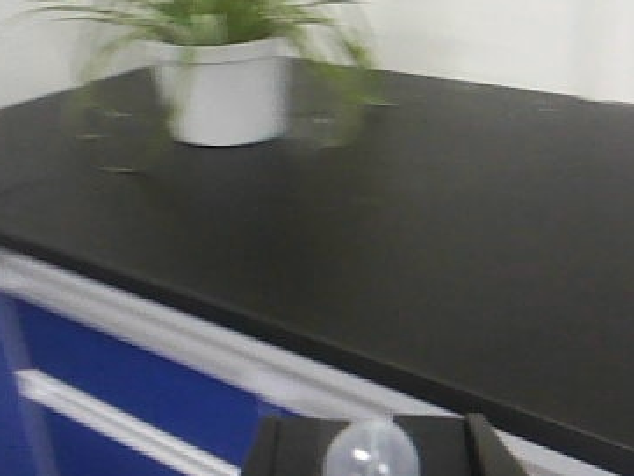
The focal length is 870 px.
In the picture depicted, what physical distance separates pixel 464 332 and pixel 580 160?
1.238 feet

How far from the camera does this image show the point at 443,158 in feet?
3.177

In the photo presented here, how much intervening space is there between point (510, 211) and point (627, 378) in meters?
0.287

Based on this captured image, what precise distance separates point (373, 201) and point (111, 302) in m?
0.273

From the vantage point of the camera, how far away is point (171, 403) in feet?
2.766

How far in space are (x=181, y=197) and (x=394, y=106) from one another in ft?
1.195

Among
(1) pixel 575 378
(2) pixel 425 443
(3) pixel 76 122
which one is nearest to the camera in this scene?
(2) pixel 425 443

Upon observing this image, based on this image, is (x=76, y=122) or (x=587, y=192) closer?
(x=587, y=192)

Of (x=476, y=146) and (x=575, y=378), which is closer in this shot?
(x=575, y=378)

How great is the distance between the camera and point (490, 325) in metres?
0.643

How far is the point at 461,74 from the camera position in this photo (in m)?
1.330

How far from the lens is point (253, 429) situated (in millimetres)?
745

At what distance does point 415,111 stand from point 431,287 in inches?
18.74

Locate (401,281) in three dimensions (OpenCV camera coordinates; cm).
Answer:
(7.1, 3.7, 71.8)

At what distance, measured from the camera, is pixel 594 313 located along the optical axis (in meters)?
0.645

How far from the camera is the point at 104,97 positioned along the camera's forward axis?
1294mm

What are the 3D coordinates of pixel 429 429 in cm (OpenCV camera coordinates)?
(1.5, 2.6, 11.5)

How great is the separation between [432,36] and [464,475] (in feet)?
4.216

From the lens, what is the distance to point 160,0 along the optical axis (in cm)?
103.8

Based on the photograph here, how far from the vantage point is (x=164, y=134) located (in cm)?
112.4

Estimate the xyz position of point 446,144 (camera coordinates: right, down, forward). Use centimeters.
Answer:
(15.3, -10.9, 100.8)

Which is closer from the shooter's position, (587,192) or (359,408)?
(359,408)

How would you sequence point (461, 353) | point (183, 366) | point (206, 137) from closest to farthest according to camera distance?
point (461, 353) → point (183, 366) → point (206, 137)
